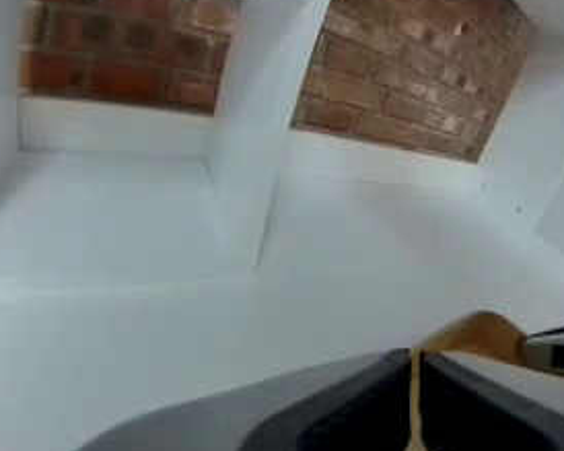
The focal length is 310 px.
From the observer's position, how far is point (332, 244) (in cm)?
39.7

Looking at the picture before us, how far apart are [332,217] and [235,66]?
0.239 m

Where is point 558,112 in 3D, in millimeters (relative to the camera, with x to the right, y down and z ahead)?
(638, -276, 506)

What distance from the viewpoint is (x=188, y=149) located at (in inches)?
18.57

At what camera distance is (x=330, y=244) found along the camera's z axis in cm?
39.7

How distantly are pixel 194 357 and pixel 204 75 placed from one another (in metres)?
0.418

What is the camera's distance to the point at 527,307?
338mm

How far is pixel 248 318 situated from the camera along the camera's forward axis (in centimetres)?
27.7

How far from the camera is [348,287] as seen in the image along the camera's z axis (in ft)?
1.092

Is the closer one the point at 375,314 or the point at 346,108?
the point at 375,314

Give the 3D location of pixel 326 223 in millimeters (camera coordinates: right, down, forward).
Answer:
(60, -3, 438)

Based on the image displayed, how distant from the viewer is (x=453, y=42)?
577 millimetres

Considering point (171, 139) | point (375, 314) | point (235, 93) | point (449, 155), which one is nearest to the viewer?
point (375, 314)

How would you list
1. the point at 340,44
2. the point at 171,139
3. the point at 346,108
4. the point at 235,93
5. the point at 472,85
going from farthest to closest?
1. the point at 472,85
2. the point at 346,108
3. the point at 340,44
4. the point at 171,139
5. the point at 235,93

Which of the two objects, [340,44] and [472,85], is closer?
[340,44]

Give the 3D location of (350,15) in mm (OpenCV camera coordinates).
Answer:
(98, -380, 487)

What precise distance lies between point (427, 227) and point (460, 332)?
301mm

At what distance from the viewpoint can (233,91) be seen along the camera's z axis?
0.349 metres

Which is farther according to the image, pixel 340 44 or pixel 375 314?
pixel 340 44

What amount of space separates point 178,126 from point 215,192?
0.124m

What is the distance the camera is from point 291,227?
40.8 cm

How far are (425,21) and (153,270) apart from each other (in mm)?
658

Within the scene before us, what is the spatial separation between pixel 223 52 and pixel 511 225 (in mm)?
720
